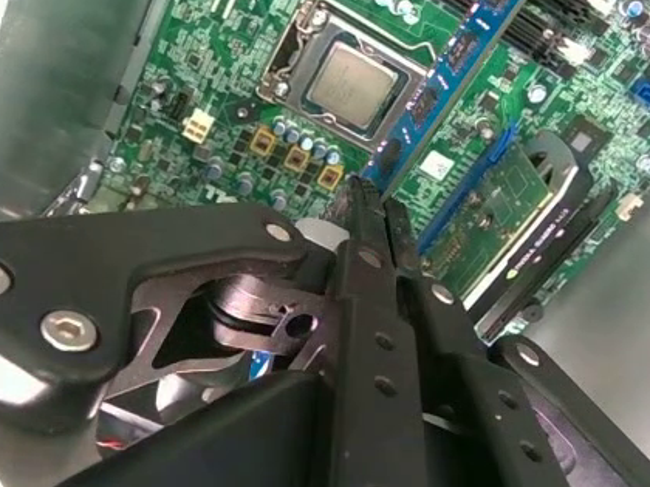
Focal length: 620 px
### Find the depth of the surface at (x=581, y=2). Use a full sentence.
The distance from the camera to the surface at (x=581, y=2) is 0.250 meters.

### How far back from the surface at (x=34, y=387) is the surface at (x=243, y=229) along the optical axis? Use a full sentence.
The surface at (x=243, y=229) sits deeper in the scene than the surface at (x=34, y=387), by 0.046 meters.

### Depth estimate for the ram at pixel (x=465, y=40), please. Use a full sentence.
The ram at pixel (x=465, y=40) has a depth from the camera of 0.182 meters.

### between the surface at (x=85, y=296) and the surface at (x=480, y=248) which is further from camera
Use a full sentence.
Between the surface at (x=85, y=296) and the surface at (x=480, y=248), the more distant from the lens is the surface at (x=480, y=248).

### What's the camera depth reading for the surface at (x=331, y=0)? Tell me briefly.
The depth of the surface at (x=331, y=0) is 0.264 meters.

